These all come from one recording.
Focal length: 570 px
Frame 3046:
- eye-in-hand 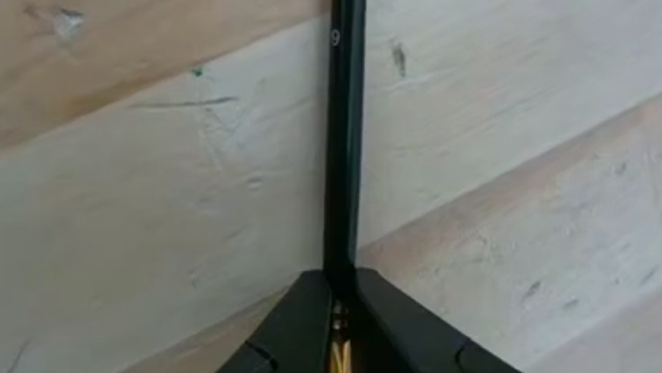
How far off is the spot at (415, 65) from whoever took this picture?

10.7 centimeters

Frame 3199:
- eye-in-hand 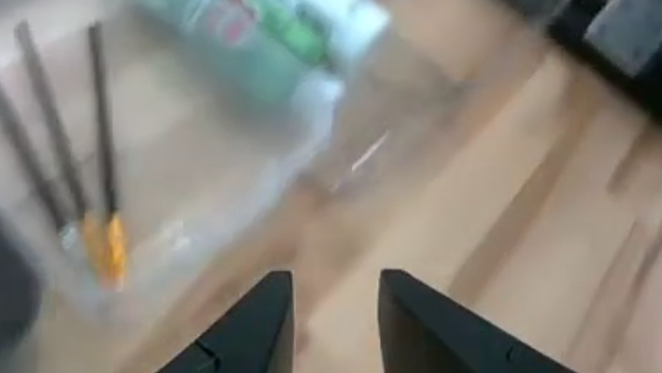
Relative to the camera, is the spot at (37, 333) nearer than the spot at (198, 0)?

yes

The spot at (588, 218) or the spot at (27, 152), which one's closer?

the spot at (27, 152)

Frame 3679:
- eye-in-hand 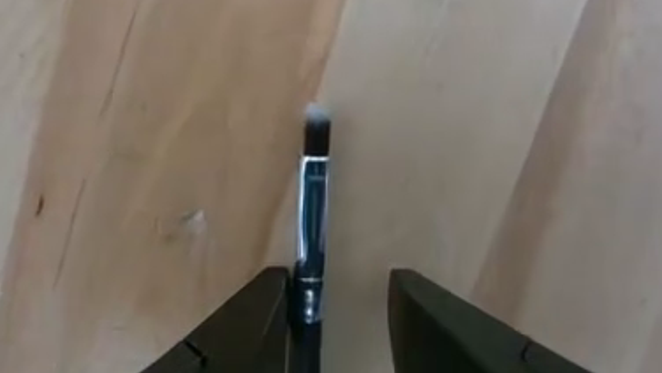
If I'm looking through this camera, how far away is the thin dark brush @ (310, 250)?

9.5 centimeters

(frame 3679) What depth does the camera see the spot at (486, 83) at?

9.6 centimeters

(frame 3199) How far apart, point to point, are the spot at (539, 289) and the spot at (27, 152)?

29.5 centimeters

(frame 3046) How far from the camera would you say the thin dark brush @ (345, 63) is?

10.1 centimeters

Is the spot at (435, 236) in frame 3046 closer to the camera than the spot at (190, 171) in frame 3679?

no

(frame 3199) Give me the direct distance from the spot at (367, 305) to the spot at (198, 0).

19.1 centimeters

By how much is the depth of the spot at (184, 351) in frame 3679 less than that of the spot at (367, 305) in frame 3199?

23.3 centimeters

